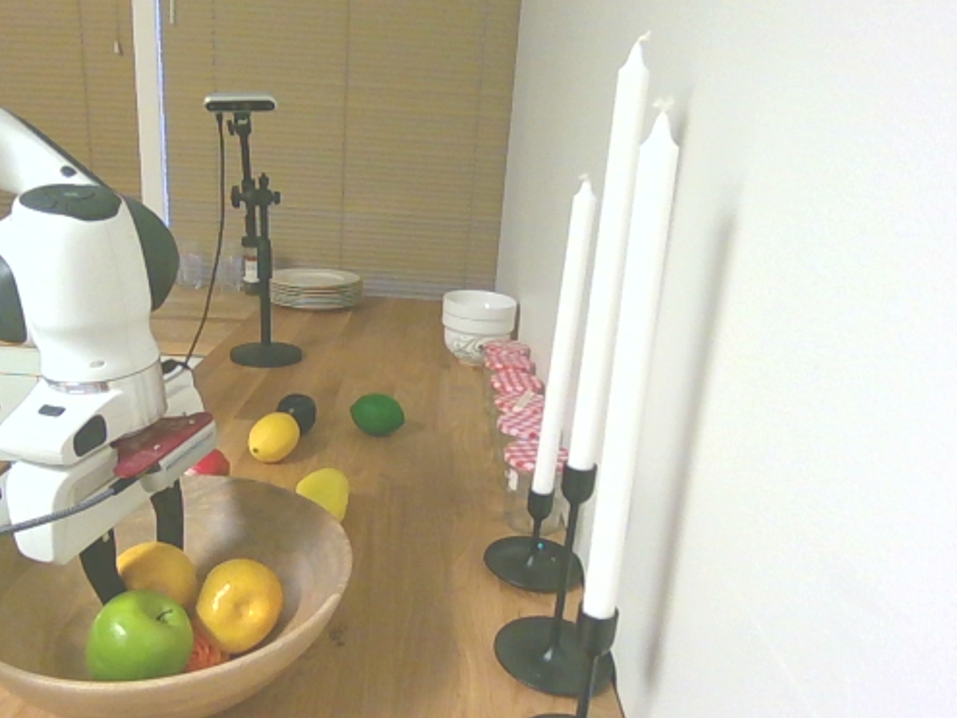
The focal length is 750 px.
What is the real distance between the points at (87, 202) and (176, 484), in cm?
26.5
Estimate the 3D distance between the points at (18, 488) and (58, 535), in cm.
4.4
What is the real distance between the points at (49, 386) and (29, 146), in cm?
26.4
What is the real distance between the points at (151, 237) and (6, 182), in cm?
17.9
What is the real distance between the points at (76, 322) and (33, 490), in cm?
12.1
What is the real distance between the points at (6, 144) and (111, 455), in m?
0.317
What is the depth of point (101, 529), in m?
0.593
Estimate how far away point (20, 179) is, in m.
0.701
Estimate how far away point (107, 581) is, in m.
0.611
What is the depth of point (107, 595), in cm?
62.4
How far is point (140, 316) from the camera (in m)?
0.557
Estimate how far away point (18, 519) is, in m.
0.538
